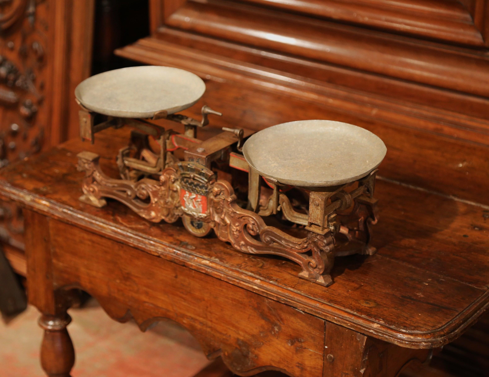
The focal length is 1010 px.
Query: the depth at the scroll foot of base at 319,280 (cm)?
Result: Maybe 155.1 centimeters.
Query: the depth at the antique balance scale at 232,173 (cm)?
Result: Maybe 170.3 centimeters.
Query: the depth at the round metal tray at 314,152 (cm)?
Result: Maybe 157.9 centimeters.
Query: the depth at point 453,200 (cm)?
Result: Maybe 179.8 centimeters.
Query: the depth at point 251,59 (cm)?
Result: Maybe 211.7 centimeters.
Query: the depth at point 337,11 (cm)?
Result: Maybe 194.7 centimeters.
